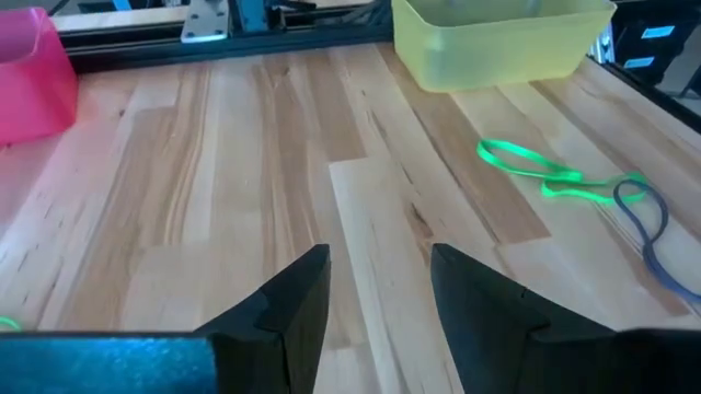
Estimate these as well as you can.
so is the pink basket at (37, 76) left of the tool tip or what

Yes.

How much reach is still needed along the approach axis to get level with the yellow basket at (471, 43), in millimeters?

Approx. 246 mm.

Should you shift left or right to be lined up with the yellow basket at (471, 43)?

Right, I think.

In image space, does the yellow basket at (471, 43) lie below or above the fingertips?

The yellow basket at (471, 43) appears above the fingertips in the image.

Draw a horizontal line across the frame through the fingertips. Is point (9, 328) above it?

No.

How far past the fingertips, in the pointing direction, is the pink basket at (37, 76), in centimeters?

Roughly 19.9 cm ahead of the tips.

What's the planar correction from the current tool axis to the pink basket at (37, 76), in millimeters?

Go 262 mm to the left and 53 mm up.

